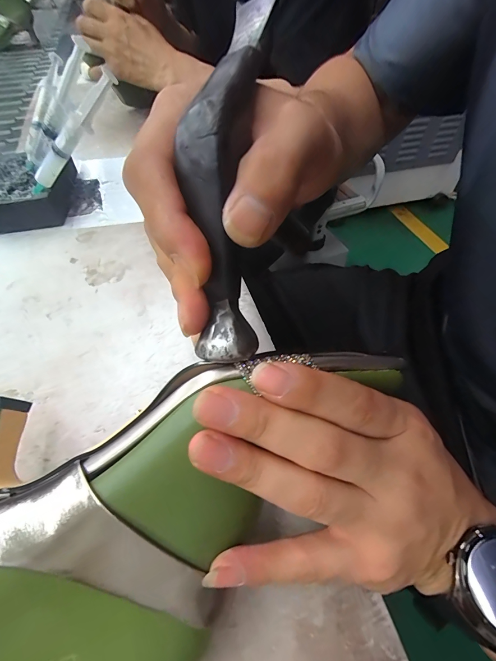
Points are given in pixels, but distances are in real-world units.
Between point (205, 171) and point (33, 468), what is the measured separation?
0.664 ft

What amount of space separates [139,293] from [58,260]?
106 millimetres

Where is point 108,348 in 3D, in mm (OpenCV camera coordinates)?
(-110, 14, 249)

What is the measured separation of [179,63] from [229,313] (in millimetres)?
546

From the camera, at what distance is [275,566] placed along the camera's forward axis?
13.4 centimetres

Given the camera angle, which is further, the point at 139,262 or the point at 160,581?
the point at 139,262

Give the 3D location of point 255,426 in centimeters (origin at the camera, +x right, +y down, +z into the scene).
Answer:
(0.3, 3.7, 12.3)

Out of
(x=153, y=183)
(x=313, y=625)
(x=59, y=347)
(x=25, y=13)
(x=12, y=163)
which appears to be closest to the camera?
(x=153, y=183)

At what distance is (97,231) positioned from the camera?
1.146 feet

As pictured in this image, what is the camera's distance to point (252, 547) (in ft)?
0.451

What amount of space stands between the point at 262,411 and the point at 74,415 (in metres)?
0.158

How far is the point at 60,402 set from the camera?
0.223m

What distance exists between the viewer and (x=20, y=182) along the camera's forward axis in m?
0.355

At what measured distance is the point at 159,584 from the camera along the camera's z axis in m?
0.123

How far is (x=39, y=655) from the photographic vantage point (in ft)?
0.392

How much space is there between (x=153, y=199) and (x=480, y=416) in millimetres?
328

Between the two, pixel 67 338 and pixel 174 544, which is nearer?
pixel 174 544

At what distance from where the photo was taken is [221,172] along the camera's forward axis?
116mm

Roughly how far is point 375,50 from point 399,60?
0.032 metres

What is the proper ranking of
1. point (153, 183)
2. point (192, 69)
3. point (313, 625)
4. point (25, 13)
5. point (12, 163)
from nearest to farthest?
point (153, 183) → point (313, 625) → point (12, 163) → point (192, 69) → point (25, 13)

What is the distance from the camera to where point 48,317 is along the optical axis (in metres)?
0.271

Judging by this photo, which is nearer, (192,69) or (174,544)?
(174,544)

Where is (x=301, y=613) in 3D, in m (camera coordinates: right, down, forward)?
(0.026, 0.139, 0.155)
